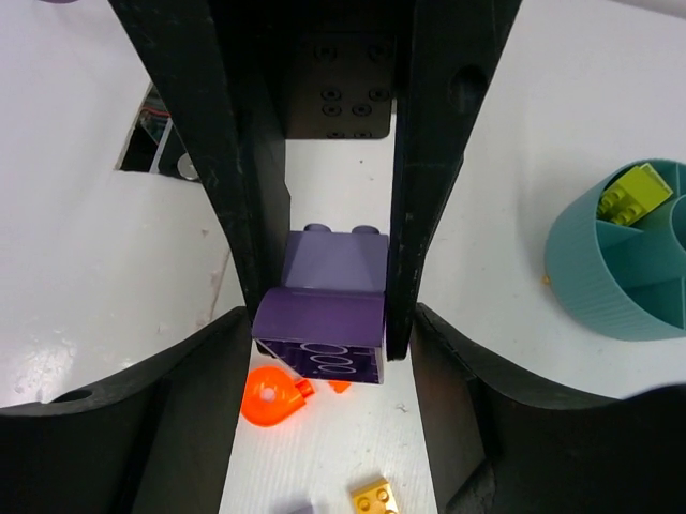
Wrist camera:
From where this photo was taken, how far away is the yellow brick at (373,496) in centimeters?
About 33.1 centimeters.
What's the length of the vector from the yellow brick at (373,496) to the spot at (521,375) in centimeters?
About 29.6 centimeters.
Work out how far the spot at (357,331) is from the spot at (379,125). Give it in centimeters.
About 7.8 centimeters.
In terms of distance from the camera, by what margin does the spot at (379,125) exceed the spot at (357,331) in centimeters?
About 4.1 centimeters.
